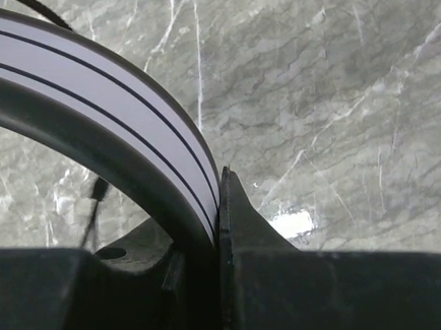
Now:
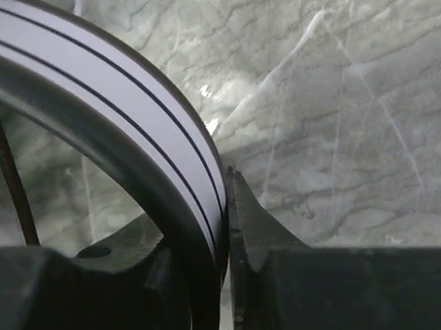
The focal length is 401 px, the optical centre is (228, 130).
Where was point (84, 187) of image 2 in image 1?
hidden
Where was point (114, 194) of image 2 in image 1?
hidden
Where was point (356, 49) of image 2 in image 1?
[317, 164]
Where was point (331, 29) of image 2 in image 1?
[307, 157]
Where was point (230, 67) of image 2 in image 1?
[266, 174]
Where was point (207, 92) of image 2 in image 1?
[256, 185]
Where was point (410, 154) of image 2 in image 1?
[347, 209]
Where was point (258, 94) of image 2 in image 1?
[278, 185]
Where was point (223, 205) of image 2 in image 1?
on the gripper
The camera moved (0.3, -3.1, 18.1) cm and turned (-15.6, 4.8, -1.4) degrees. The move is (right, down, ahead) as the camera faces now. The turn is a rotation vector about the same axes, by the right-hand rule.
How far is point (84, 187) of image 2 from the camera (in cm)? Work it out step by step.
In image 1: hidden, so can't triangulate
Estimated depth ≈ 17.1 cm
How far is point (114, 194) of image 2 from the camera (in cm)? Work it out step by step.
In image 1: hidden, so can't triangulate
Estimated depth ≈ 16.9 cm
